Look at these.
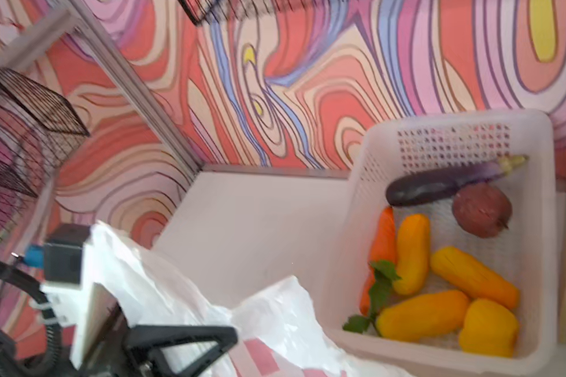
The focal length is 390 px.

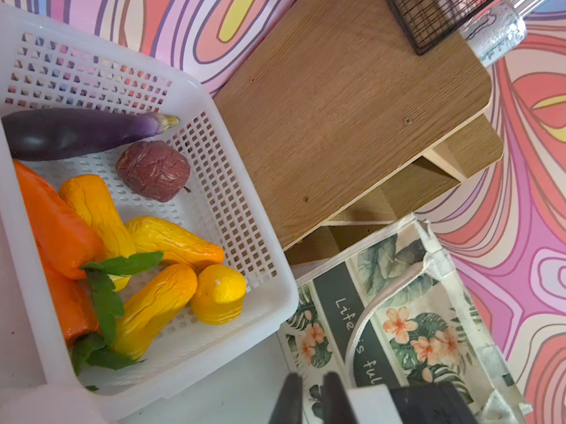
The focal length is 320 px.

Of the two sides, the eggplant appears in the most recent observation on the left.
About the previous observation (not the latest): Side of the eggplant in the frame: right.
